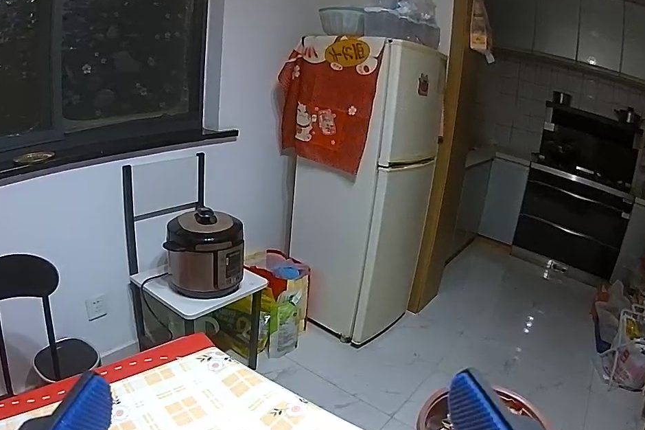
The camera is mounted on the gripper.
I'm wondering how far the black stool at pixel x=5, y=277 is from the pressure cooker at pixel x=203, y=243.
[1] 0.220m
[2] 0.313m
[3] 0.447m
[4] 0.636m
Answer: 4
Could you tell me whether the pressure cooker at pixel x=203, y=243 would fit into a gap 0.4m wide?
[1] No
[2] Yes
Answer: 2
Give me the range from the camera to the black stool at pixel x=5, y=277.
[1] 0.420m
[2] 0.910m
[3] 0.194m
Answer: 2
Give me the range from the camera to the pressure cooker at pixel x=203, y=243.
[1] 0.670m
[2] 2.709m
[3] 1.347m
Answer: 3
